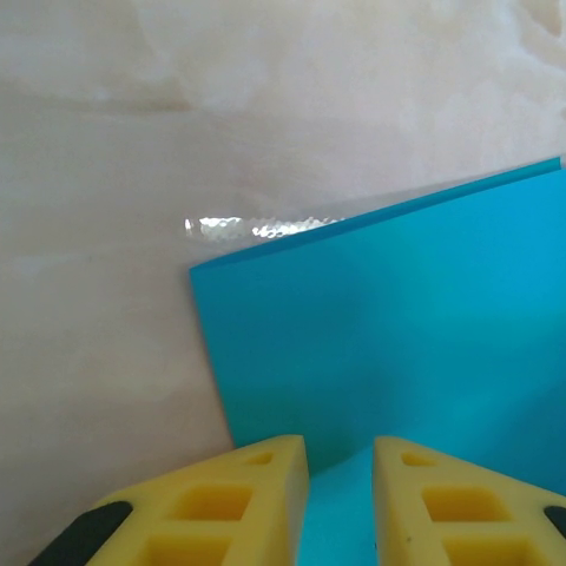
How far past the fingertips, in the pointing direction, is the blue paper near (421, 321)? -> 0.7 inches.
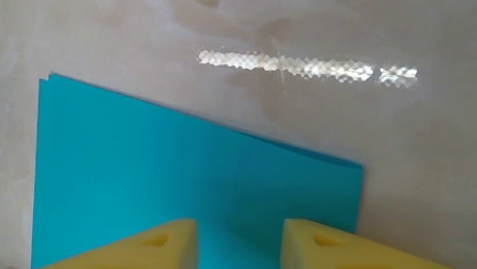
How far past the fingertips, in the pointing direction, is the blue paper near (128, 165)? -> 0.8 inches.
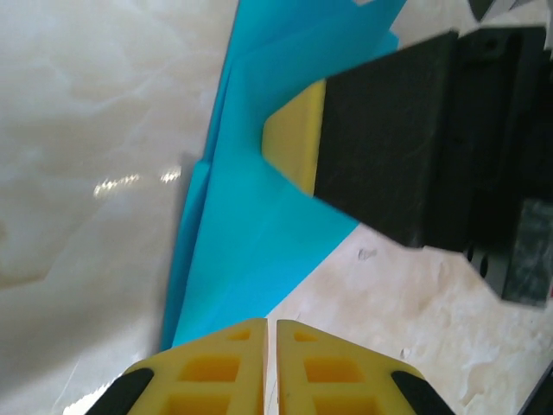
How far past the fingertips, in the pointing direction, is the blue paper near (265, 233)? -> 2.0 inches.
